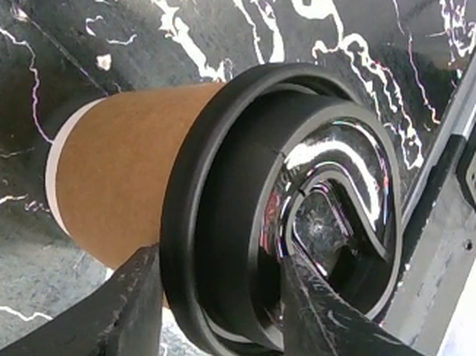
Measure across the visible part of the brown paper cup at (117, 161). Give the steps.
Real size ≈ 5.7 cm
Edges: (82, 246), (147, 90)
Size in pixels = sqrt((147 - 82)^2 + (246 - 90)^2) = 169 px
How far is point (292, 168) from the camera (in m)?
0.14
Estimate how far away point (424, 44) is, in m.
0.40
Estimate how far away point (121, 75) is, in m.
0.22
